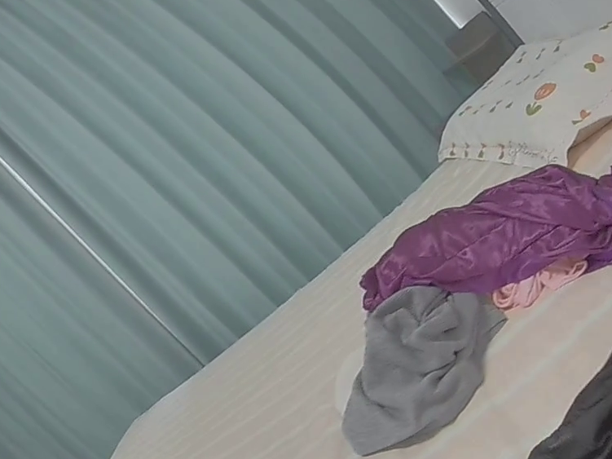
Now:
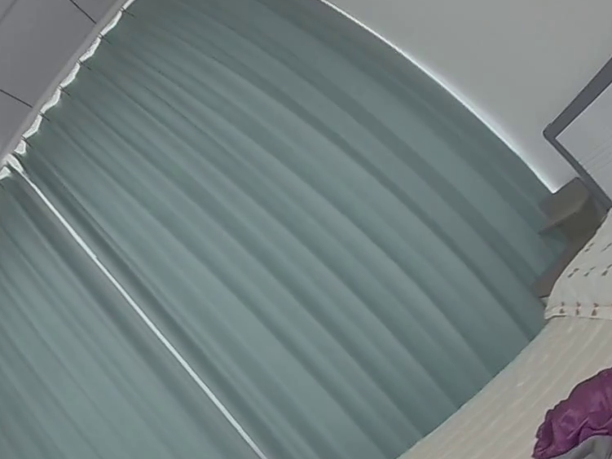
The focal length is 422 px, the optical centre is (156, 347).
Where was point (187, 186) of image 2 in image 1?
[54, 35]
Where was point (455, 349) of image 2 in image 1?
[344, 192]
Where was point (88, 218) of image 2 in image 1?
out of view
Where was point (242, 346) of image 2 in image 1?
[123, 200]
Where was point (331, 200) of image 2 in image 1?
[207, 37]
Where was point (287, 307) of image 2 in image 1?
[165, 156]
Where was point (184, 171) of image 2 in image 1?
[49, 20]
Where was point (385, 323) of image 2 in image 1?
[269, 167]
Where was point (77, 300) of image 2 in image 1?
out of view
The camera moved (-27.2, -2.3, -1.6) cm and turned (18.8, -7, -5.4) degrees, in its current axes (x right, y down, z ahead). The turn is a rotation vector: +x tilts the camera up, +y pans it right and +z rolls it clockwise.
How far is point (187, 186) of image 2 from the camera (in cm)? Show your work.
In image 1: (54, 35)
Lens distortion: too large to triangulate
Estimated depth ≈ 191.3 cm
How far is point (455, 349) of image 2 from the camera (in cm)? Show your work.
In image 1: (344, 192)
Lens distortion: too large to triangulate
Estimated depth ≈ 147.6 cm
